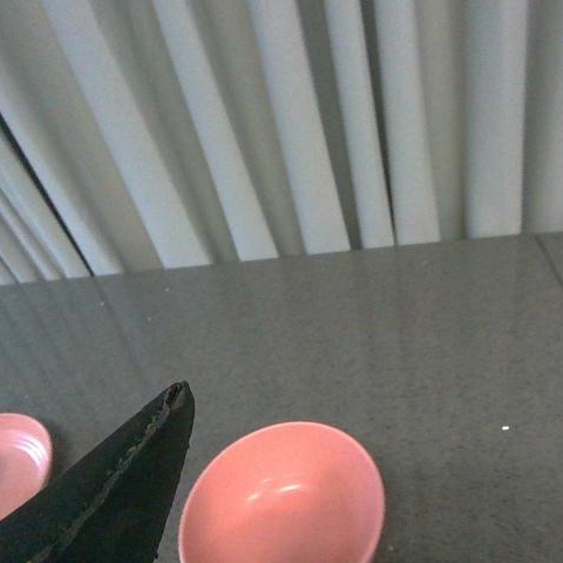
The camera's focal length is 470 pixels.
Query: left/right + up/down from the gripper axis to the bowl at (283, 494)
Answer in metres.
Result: It's 0.046m to the left and 0.255m down in the gripper's frame.
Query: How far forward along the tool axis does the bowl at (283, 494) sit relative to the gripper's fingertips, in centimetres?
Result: 16.0cm in the pointing direction.
